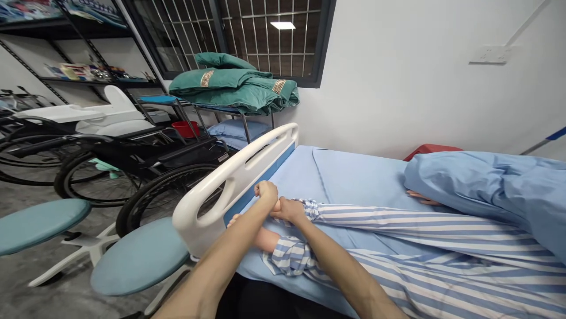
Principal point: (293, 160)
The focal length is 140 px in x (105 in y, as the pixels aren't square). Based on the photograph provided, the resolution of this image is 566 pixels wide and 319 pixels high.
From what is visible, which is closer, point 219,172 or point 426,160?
point 219,172

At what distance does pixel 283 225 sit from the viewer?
494 millimetres

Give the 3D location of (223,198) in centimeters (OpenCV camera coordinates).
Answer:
(-22.0, 15.8, 43.2)

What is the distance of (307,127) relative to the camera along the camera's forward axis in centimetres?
163.4

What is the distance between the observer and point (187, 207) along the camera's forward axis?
12.24 inches

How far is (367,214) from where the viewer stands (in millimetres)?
474

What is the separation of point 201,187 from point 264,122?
52.94 inches

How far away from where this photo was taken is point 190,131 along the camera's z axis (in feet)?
5.049

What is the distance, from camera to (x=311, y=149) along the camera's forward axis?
102.1 cm

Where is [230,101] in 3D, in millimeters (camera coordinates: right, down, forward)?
(-429, -518, 928)

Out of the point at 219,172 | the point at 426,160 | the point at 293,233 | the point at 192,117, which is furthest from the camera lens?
the point at 192,117

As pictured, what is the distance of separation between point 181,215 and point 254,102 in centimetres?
83.6

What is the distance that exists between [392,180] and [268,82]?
1.128m

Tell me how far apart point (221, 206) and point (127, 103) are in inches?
51.22

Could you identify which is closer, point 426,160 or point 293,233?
point 293,233

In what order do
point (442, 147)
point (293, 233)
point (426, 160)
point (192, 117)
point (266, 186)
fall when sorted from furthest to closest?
point (192, 117) → point (442, 147) → point (426, 160) → point (293, 233) → point (266, 186)

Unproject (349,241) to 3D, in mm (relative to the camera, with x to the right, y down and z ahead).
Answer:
(184, 357, 457)

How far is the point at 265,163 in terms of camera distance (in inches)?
23.31

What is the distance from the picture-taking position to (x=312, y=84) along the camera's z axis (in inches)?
46.51

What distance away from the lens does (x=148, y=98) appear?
1.434 metres

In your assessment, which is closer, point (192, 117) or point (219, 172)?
point (219, 172)

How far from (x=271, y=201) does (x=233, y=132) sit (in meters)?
1.211

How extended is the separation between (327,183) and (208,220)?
517mm
